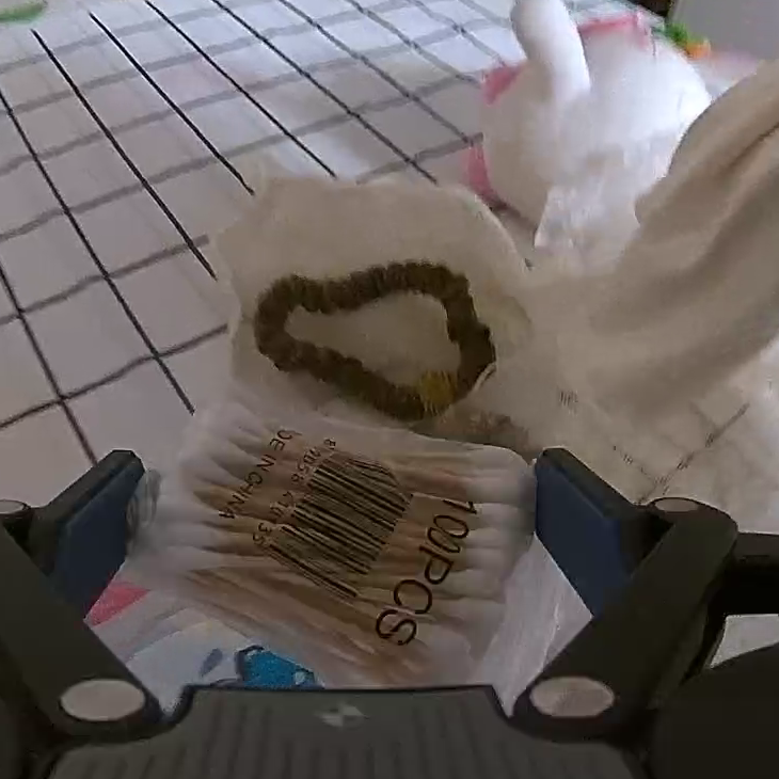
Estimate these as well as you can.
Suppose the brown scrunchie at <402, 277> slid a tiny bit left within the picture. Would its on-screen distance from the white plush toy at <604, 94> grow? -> Yes
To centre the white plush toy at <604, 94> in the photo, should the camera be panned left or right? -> Right
